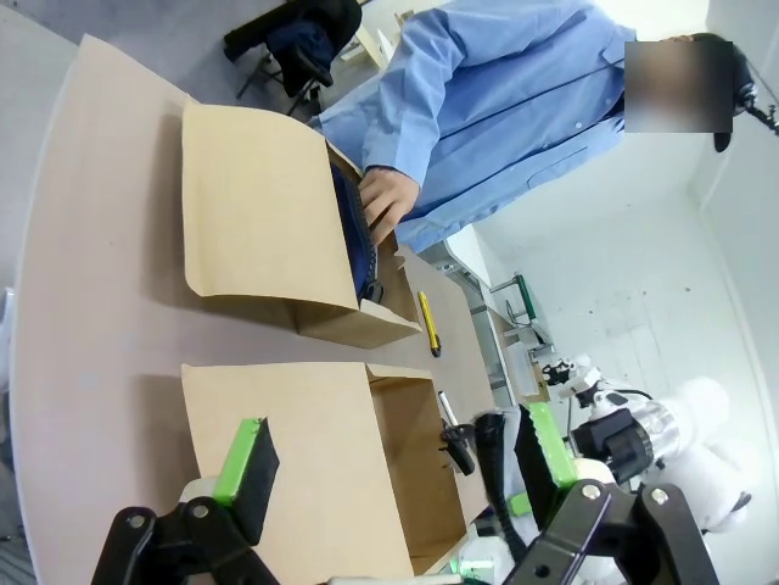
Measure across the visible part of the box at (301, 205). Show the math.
Real size ~ 24.4 cm
Endpoints: (301, 124), (301, 333)
Apparent size = 333 - 124 = 209 px
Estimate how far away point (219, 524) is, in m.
0.08
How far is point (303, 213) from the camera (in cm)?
44.2
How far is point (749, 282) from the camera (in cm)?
256.5
